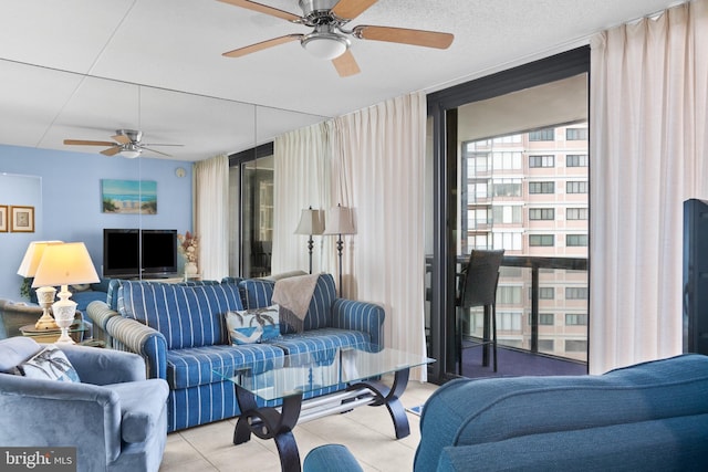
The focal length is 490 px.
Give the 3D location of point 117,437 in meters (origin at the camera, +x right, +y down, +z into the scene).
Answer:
(-1.03, 0.88, 2.14)

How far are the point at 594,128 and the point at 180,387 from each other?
301 centimetres

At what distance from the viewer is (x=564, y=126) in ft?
11.0

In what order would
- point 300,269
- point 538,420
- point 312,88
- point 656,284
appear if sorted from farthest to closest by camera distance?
point 300,269 → point 312,88 → point 656,284 → point 538,420

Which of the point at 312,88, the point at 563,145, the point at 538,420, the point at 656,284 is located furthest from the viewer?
the point at 312,88

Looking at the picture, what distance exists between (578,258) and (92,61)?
11.5 feet

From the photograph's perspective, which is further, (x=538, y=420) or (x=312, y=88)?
(x=312, y=88)

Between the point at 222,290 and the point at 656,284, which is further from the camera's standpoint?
the point at 222,290

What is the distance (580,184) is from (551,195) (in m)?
0.22

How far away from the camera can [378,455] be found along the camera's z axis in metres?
2.73

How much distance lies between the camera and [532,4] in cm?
258

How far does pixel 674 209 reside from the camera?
2.61m

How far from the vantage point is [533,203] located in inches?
138

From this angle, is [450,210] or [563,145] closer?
[563,145]

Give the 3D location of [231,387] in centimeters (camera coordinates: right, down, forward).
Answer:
(-82, 101, 328)

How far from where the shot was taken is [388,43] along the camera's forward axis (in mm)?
3086

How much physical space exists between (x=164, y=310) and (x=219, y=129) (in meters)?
1.69

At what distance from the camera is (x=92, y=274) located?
3.14 meters

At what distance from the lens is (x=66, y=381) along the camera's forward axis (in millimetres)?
2268

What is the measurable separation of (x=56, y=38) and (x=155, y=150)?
117cm

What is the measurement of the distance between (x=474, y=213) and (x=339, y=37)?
76.7 inches

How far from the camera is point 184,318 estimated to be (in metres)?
3.57

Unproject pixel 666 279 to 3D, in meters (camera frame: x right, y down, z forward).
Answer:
(1.68, 0.23, 2.63)
